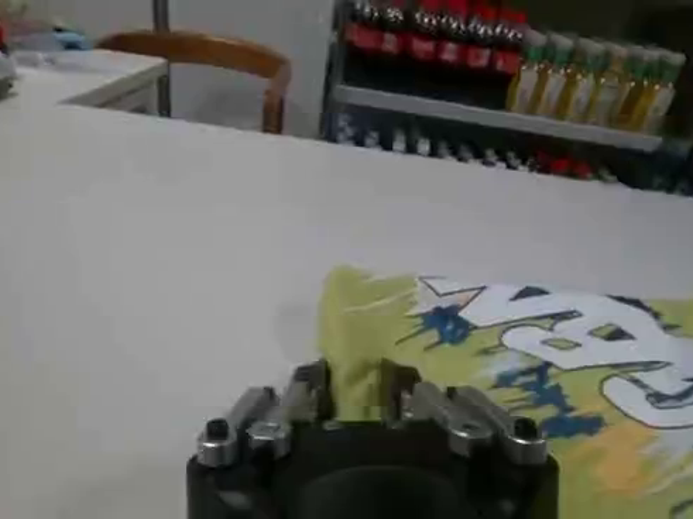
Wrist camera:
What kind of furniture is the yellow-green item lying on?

Table

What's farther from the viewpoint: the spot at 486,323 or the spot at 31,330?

The spot at 486,323 is further away.

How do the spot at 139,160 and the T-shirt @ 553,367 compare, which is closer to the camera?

The T-shirt @ 553,367, I think.

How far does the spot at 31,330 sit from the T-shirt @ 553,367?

272 mm or so.

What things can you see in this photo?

Gripper, printed yellow-green fabric, white table, wooden chair, shelves of bottles

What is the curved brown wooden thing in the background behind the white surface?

A chair

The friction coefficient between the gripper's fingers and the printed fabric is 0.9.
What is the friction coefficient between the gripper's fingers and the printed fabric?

The friction coefficient is 0.9.

